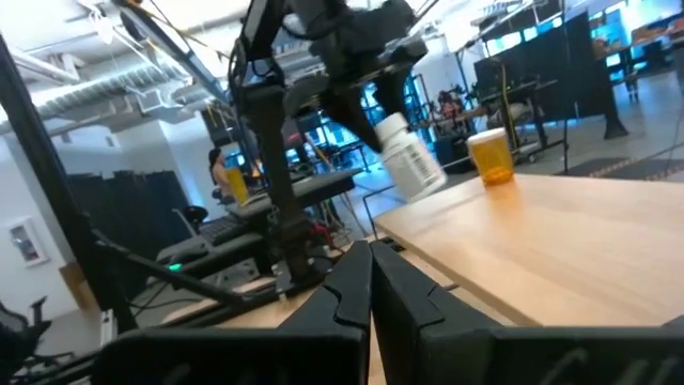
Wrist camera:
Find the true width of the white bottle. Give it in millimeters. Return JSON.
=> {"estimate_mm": 48}
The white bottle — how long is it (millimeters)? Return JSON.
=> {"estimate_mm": 95}
